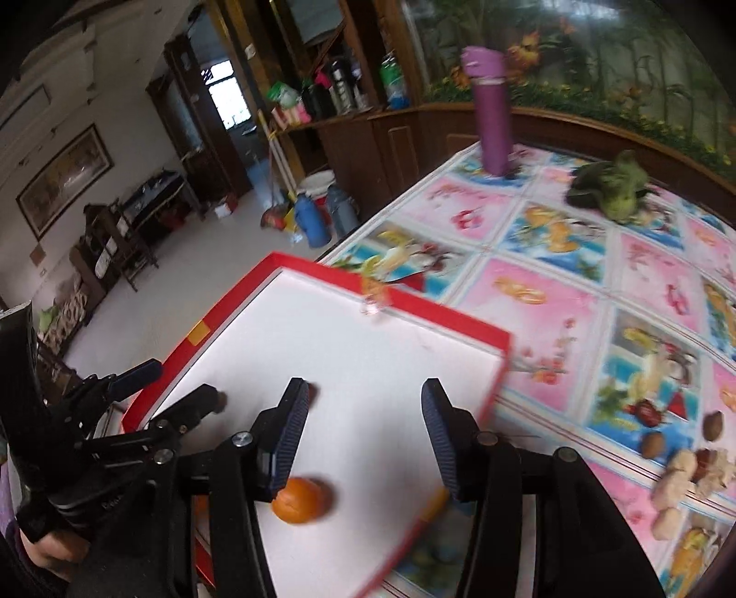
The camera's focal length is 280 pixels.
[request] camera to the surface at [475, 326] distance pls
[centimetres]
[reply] Looks like 19.1 centimetres.
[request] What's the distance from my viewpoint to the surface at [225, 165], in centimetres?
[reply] Somewhere near 277.5 centimetres.
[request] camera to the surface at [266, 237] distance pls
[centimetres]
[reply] Somewhere near 204.6 centimetres.
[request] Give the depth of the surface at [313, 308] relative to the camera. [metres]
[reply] Around 0.262 metres.
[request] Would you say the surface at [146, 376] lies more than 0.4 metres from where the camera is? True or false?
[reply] false
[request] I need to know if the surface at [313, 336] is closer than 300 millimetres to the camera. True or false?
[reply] true
